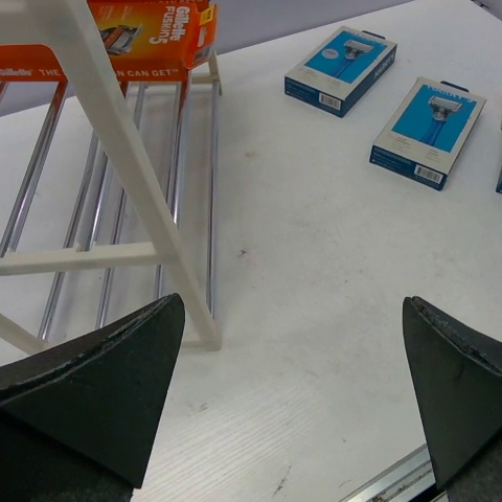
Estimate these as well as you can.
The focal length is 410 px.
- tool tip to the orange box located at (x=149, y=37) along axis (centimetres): 31.7
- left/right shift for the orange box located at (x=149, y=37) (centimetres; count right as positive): -15.0
